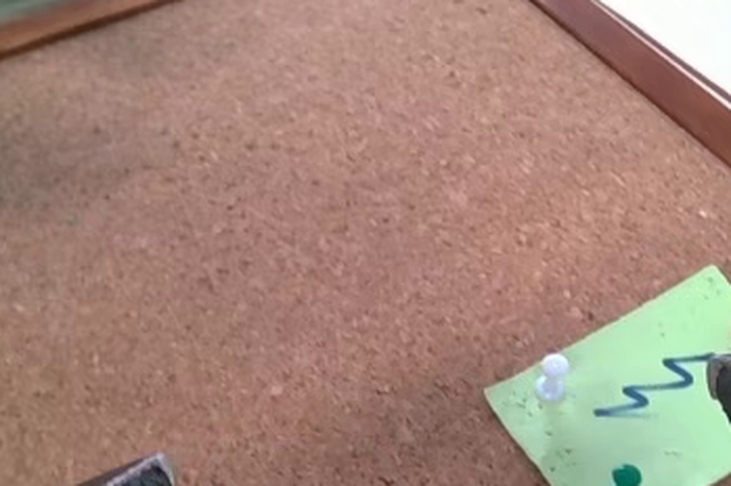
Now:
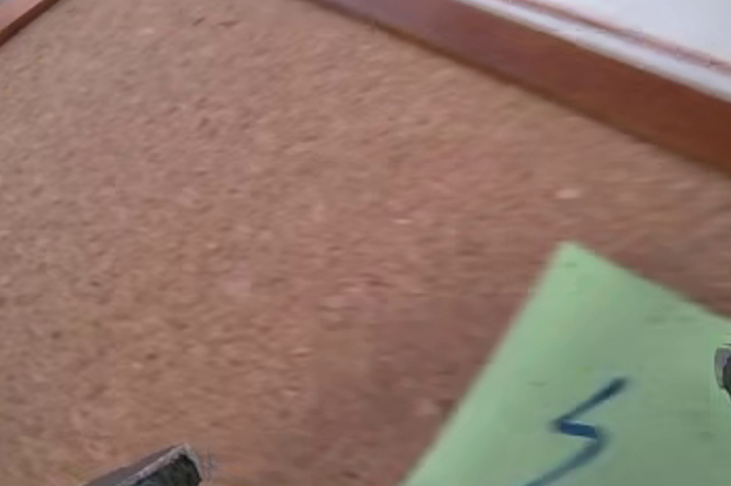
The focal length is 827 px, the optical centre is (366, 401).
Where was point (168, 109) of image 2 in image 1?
[425, 56]
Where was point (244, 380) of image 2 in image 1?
[450, 255]
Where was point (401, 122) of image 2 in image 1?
[597, 126]
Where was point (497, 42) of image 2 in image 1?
[680, 96]
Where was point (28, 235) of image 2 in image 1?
[303, 107]
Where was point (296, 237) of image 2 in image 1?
[506, 176]
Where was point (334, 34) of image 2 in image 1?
[561, 47]
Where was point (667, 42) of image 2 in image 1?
out of view
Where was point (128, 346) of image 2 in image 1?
[370, 207]
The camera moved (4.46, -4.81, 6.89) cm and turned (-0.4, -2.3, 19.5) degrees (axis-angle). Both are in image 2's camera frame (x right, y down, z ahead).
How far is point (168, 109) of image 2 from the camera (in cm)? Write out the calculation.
Match in image 1: (425, 56)
Lens distortion: small
With the camera's turn undone = (425, 56) rotated by (0.4, 2.3, -19.5) degrees = (338, 44)
Parallax in x = 338 - 168 = 170 px
Pixels from centre = 338 - 366 = -28 px
Depth = (focal length · move right - pixels from centre · move ahead) / parallax = (827 · 4.46 - (-28) · 6.89) / 170 = (3688.42 - (-192.92)) / 170 = 3881.34 / 170 = 22.8 cm
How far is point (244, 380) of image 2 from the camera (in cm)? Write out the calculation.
Match in image 1: (450, 255)
Lens distortion: small
With the camera's turn undone = (450, 255) rotated by (0.4, 2.3, -19.5) degrees = (428, 223)
Parallax in x = 428 - 244 = 184 px
Pixels from centre = 428 - 366 = 62 px
Depth = (focal length · move right - pixels from centre · move ahead) / parallax = (827 · 4.46 - 62 · 6.89) / 184 = (3688.42 - 427.18) / 184 = 3261.24 / 184 = 17.7 cm
